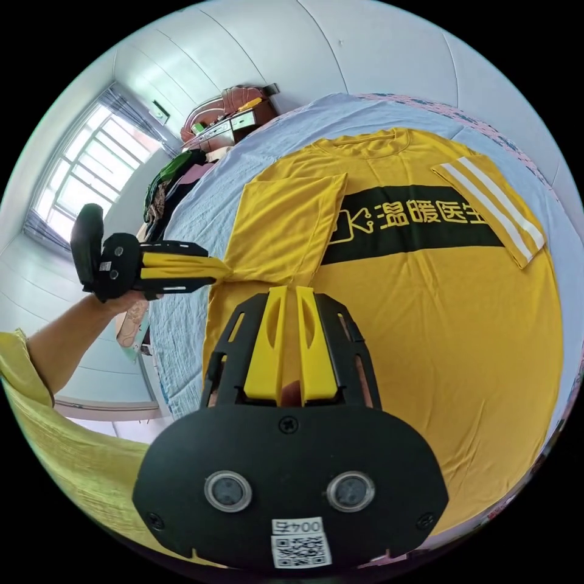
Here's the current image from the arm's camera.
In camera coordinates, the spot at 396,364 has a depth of 147 mm.
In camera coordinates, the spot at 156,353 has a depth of 301 mm.
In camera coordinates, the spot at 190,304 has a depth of 297 mm.
